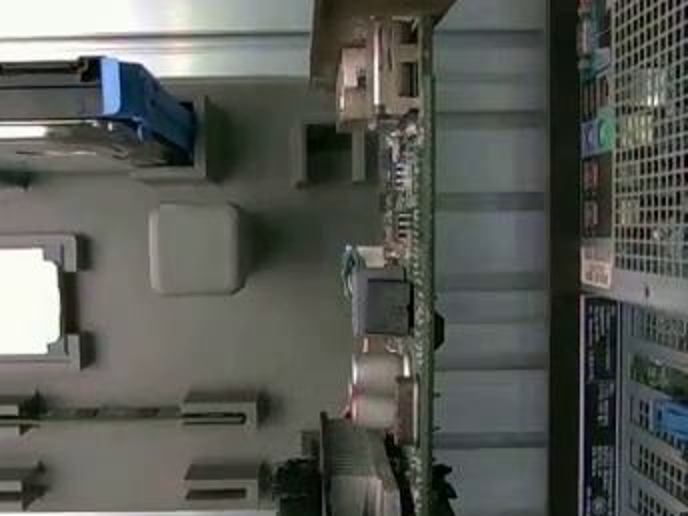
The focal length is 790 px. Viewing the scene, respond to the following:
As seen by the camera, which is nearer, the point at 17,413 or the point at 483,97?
the point at 17,413

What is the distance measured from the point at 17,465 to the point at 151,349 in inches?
3.49

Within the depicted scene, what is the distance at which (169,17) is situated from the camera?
1.252 feet

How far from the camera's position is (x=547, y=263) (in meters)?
0.389

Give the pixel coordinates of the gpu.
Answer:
(411, 297)

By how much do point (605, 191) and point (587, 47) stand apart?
6.8cm

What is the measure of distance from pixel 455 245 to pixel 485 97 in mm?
73

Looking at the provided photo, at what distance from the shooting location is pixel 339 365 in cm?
38.6

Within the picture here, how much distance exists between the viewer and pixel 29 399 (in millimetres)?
368

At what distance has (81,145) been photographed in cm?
25.3

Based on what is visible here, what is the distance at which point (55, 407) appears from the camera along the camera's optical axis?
1.244ft

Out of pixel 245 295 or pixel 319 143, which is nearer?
pixel 319 143

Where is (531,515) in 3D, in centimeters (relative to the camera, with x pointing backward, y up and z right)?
(-39.4, -12.8, 9.3)

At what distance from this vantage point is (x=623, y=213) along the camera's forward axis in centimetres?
32.7

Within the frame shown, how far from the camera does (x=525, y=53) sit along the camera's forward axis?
0.385 meters

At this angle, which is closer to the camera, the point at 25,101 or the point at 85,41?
the point at 25,101

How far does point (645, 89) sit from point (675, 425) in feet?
0.414

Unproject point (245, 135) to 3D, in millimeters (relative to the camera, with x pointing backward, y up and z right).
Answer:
(-381, 59, -48)
